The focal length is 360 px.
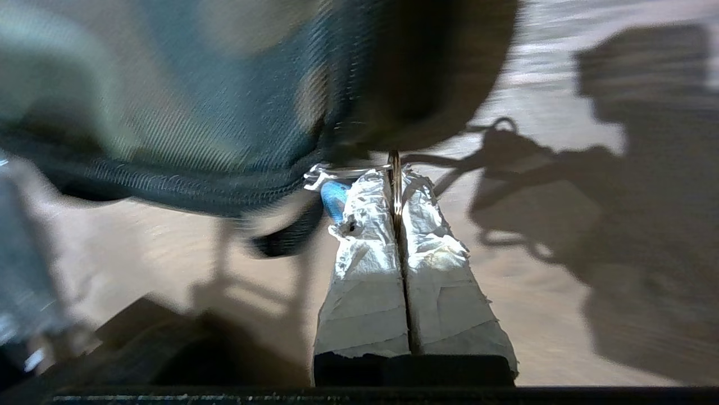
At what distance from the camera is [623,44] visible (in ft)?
0.685

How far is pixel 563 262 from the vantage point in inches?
10.12

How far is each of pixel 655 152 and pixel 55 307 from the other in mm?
805

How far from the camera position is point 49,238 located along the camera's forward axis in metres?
0.535

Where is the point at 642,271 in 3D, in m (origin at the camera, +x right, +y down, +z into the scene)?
(0.187, 0.045, 0.239)

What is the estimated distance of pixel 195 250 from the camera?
40.8 centimetres

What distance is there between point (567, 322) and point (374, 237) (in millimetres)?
235

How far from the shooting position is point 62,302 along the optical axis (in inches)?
22.81

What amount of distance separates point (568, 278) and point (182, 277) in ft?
1.323

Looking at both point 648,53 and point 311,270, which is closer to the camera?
point 648,53

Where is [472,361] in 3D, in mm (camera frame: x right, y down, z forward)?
(22, 31, 72)

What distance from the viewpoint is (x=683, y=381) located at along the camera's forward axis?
0.815ft

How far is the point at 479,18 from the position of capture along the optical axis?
233 millimetres

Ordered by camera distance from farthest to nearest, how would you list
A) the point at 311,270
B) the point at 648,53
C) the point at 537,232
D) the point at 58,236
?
1. the point at 58,236
2. the point at 311,270
3. the point at 537,232
4. the point at 648,53

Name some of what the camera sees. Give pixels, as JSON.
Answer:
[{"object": "metal ring", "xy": [395, 180]}]

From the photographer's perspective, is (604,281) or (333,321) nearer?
(333,321)

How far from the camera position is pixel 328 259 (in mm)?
338

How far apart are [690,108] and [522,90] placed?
9.1cm
